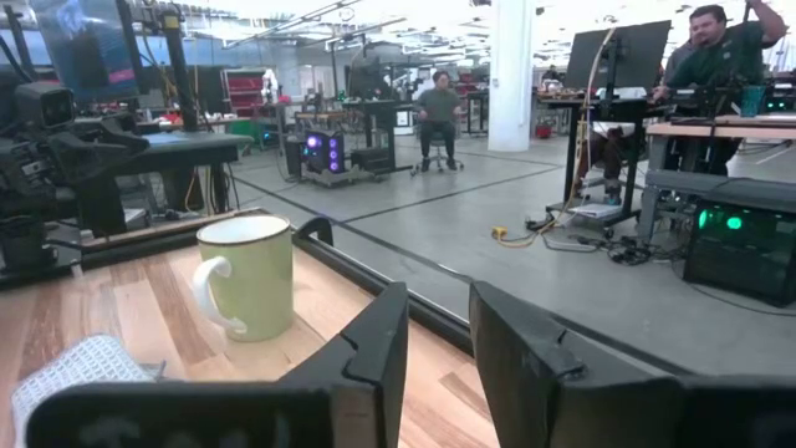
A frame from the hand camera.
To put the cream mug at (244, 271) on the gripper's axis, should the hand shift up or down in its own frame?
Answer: Down.
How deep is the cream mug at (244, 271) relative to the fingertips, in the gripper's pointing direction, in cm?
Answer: Around 26.1 cm.
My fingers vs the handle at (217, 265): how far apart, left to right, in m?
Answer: 0.185 m to the left.
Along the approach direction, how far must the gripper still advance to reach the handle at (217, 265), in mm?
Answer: Around 251 mm.
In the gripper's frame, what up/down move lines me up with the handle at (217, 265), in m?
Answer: 0.115 m down.
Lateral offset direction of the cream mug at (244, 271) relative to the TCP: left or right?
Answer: Left.
